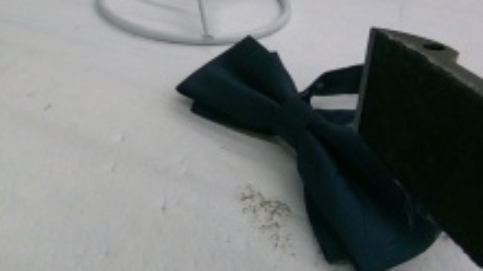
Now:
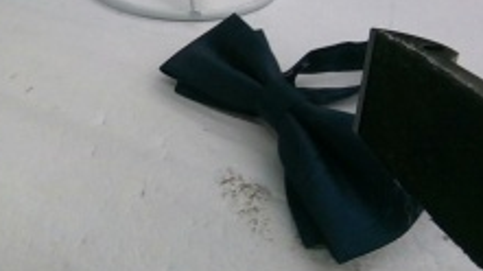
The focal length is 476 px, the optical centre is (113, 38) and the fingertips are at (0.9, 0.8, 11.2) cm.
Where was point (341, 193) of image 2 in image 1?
[363, 208]
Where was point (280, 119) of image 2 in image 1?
[299, 136]
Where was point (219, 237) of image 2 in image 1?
[242, 251]
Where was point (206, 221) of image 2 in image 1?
[228, 236]
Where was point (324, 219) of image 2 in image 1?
[346, 234]
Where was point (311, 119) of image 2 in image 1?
[329, 136]
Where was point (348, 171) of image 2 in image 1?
[369, 187]
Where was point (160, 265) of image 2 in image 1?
out of view
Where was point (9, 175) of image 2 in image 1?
[31, 189]
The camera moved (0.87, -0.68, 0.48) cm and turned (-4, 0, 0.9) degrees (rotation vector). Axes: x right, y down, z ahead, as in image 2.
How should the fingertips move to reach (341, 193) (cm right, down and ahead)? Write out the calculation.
Match in image 1: (363, 208)
Lens distortion: small
Corrected for the turn = (363, 208) rotated by (4, 0, -0.9) degrees = (360, 168)
Disparity in y = 168 − 193 = -25 px
Pixels from centre = 168 − 38 = 130 px
Depth = (focal length × move down − pixels from centre × move ahead) / disparity = (476 × (-0.68) − 130 × 0.48) / (-25) = (-323.68 − 62.4) / (-25) = -386.08 / (-25) = 15.4 cm
Right of the camera = (x − centre x) × depth / focal length = (341 − 113) × 15.4 / 476 = 7.4 cm
Down from the camera = (y − centre y) × depth / focal length = (193 − 38) × 15.4 / 476 = 5.0 cm
From the fingertips = (right, down, depth) − fingertips = (7.4, 5.0, 15.4) − (0.9, 0.8, 11.2) = (6.5, 4.2, 4.2) cm
Is that point where the fingertips would close? no
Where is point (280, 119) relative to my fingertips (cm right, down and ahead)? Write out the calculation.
Match in image 1: (299, 136)
Lens distortion: small
Corrected for the turn = (299, 136) rotated by (4, 0, -0.9) degrees = (298, 99)
Disparity in y = 99 − 119 = -20 px
Pixels from centre = 99 − 38 = 61 px
Depth = (focal length × move down − pixels from centre × move ahead) / disparity = (476 × (-0.68) − 61 × 0.48) / (-20) = (-323.68 − 29.28) / (-20) = -352.96 / (-20) = 17.6 cm
Right of the camera = (x − centre x) × depth / focal length = (280 − 113) × 17.6 / 476 = 6.2 cm
Down from the camera = (y − centre y) × depth / focal length = (119 − 38) × 17.6 / 476 = 3.0 cm
From the fingertips = (right, down, depth) − fingertips = (6.2, 3.0, 17.6) − (0.9, 0.8, 11.2) = (5.3, 2.2, 6.4) cm
Is that point where the fingertips would close? no
